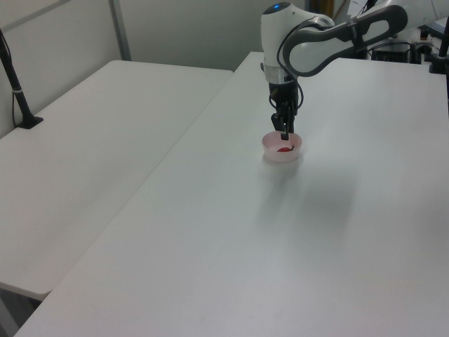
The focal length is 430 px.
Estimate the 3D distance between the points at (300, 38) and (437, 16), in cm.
27.0
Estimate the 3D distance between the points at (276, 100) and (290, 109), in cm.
5.1
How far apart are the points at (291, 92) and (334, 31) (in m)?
0.234
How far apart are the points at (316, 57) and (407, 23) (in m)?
0.186
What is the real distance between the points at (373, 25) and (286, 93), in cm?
29.0
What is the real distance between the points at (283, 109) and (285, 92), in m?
0.049
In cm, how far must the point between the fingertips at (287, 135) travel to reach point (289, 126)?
2.6
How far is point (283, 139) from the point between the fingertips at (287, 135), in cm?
3.0
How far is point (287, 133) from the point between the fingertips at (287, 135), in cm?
3.4
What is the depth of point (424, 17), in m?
0.854
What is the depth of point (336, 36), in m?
0.884
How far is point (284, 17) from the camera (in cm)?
97.8
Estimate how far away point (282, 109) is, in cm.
111.5
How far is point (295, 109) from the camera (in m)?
1.196
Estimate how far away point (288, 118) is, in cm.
114.5
